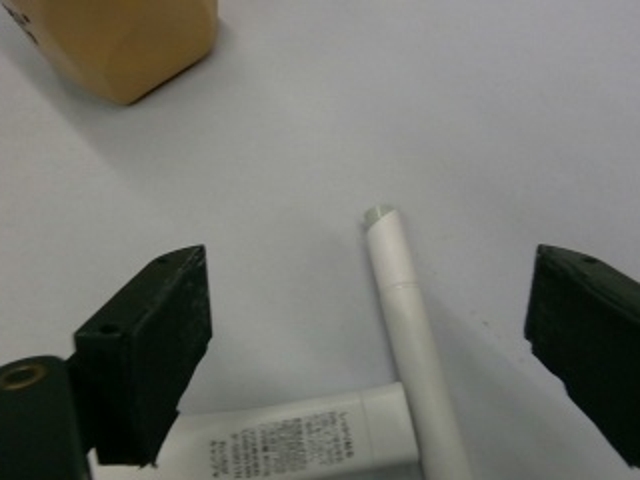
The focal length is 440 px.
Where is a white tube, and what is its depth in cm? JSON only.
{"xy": [411, 361], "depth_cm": 12.9}
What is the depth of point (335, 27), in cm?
19.0
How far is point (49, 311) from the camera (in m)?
0.143
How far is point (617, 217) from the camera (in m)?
0.153
